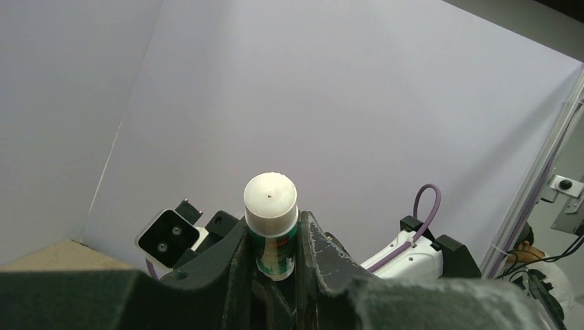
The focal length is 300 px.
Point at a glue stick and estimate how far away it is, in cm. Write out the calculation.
Position in the image: (270, 189)
Opposite edges: (249, 228), (297, 224)
Span in the image = sqrt((297 - 249)^2 + (228 - 224)^2) = 48 px
True span ≈ 1.8 cm
Distance = focal length * true span / span in the image = 300 * 1.8 / 48 = 11.2 cm
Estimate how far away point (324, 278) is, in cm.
7.4
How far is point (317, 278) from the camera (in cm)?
7.6
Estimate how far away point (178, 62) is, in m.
0.76
